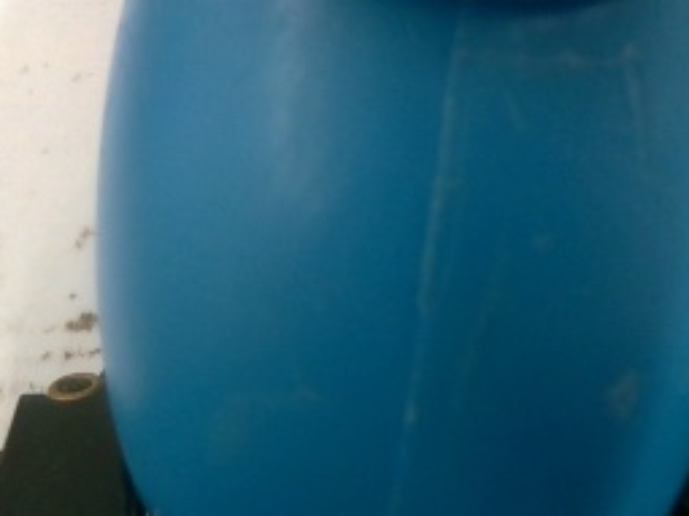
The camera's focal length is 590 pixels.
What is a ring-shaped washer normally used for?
Spreading the load under a fastener
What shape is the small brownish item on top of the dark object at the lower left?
A ring
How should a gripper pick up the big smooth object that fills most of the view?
Open the gripper wide and squeeze gently but firmly so it doesn't slip on the smooth curved surface.
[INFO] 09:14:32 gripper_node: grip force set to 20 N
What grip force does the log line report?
20 N
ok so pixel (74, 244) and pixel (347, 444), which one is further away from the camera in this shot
pixel (74, 244)
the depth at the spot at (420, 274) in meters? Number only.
0.054
